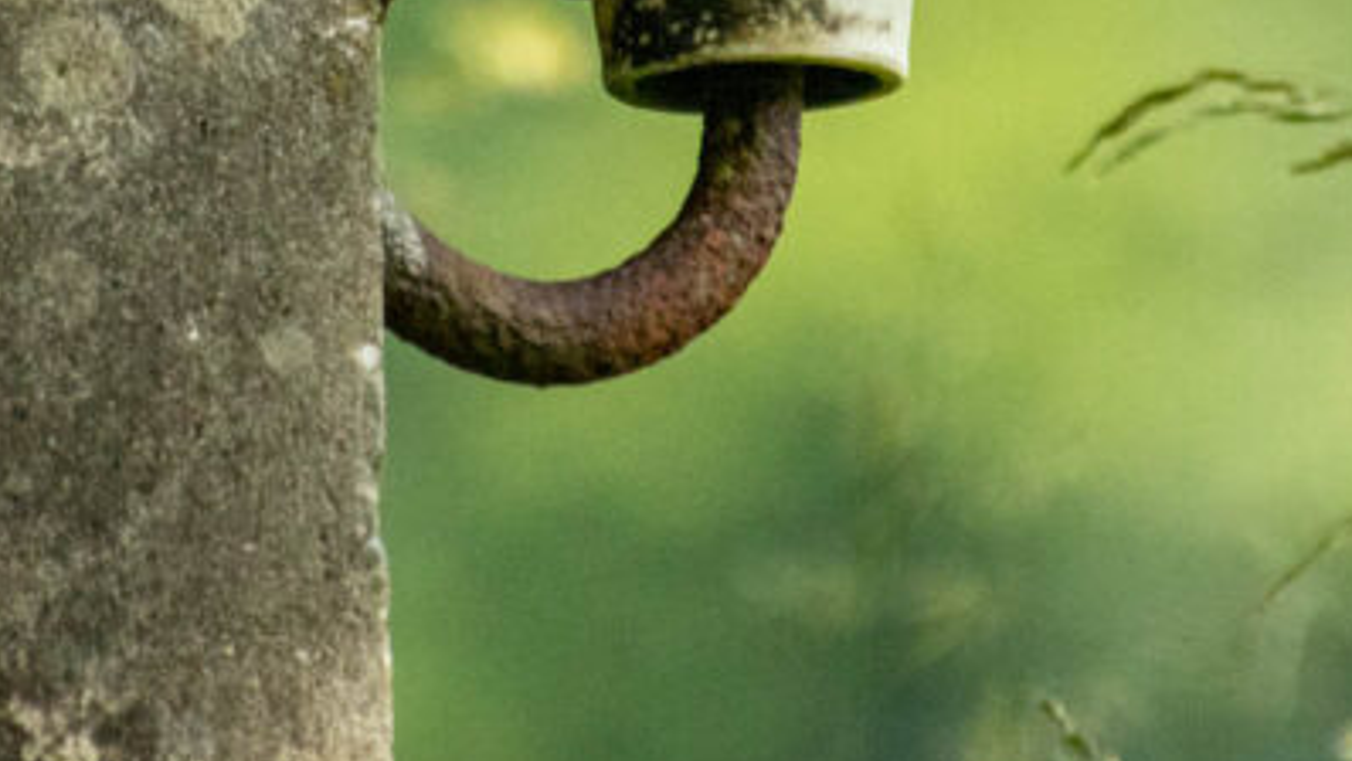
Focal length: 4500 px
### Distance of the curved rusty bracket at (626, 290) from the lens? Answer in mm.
619 mm

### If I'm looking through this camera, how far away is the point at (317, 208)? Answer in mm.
565 mm

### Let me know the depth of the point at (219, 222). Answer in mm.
559 mm

